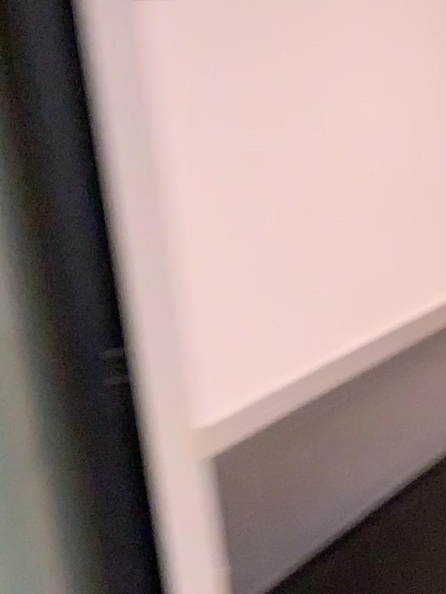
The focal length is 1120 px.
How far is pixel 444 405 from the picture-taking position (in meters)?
2.99

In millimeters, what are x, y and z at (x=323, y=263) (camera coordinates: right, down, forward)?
(302, -99, 3387)

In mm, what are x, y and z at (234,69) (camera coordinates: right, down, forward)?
(29, -585, 2975)

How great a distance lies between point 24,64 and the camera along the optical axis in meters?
1.47

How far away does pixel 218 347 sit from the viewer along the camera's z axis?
2.93 meters

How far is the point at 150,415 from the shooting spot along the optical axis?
104 inches

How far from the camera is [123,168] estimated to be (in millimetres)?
2516

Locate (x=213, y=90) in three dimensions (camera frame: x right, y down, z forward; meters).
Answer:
(-0.02, -0.52, 2.90)

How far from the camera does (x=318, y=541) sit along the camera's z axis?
2260 mm

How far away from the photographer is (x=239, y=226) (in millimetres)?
3011

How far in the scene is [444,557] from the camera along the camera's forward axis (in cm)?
280

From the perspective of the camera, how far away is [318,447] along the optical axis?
2.65 metres
